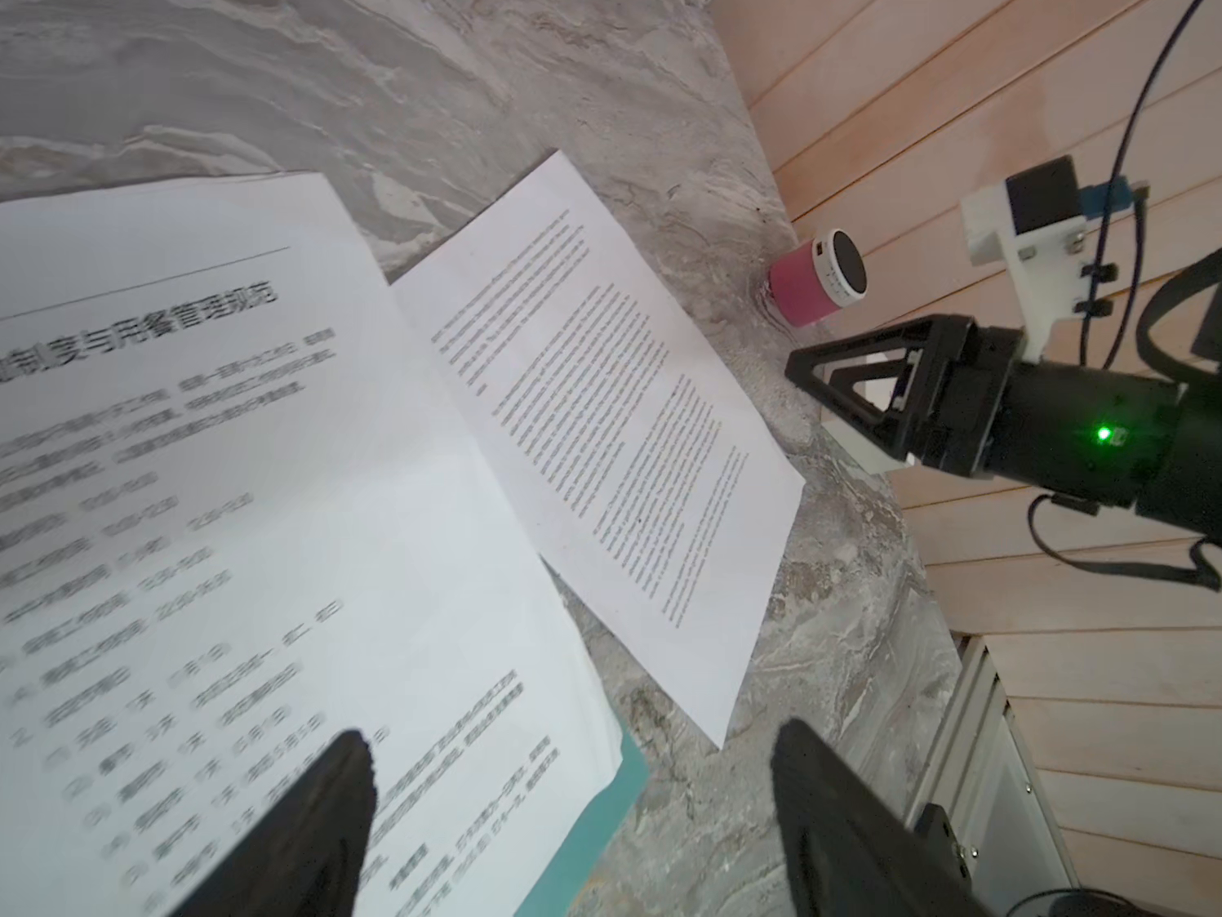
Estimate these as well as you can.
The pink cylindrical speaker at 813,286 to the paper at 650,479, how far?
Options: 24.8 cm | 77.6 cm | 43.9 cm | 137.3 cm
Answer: 24.8 cm
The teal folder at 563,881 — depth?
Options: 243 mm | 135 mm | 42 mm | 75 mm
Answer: 243 mm
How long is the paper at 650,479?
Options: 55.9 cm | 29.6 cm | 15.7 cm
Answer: 29.6 cm
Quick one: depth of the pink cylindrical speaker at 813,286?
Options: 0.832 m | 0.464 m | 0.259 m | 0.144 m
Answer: 0.464 m
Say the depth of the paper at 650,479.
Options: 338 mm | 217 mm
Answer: 338 mm
